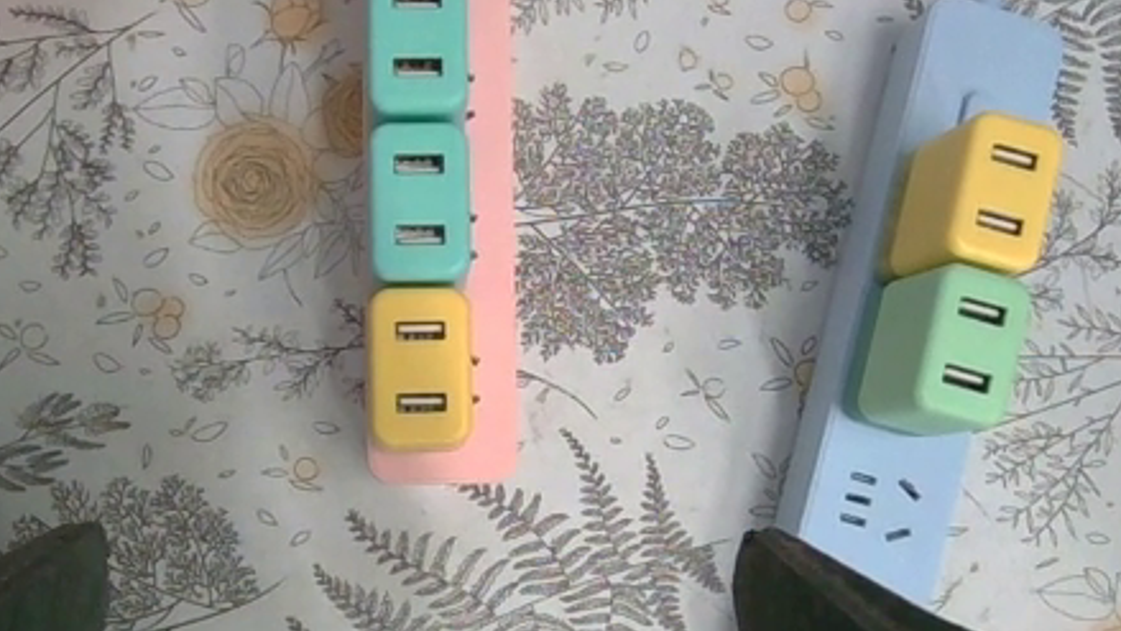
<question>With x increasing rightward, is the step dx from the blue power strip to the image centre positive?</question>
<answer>no</answer>
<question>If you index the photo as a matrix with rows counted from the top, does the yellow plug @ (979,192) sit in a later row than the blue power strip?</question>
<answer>no</answer>
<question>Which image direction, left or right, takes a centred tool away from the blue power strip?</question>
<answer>left</answer>
